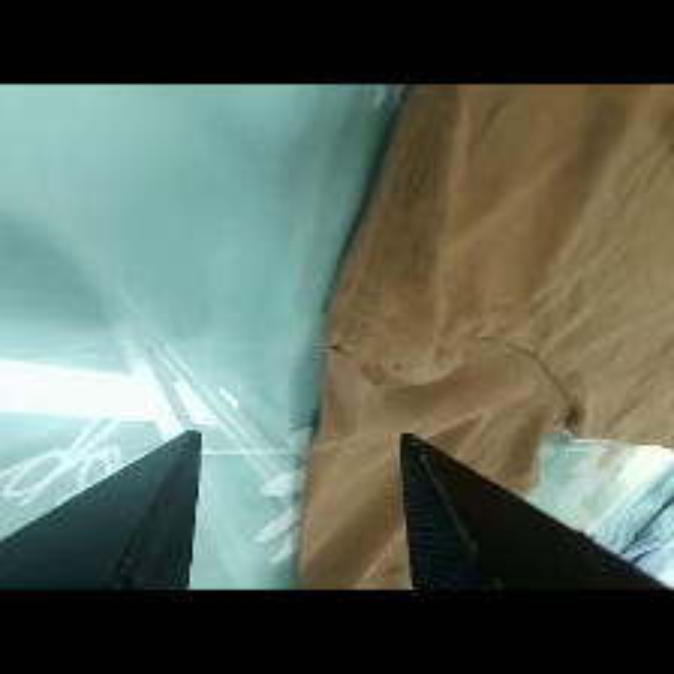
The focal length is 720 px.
From the viewpoint of this photo, pixel (179, 188) is 16.5 centimetres away.
From the viewpoint of this photo, pixel (166, 176) is 16.1 centimetres away.
From the viewpoint of this photo, pixel (308, 552) is 30.6 centimetres away.
From the viewpoint of this photo, pixel (516, 347) is 31.4 centimetres away.
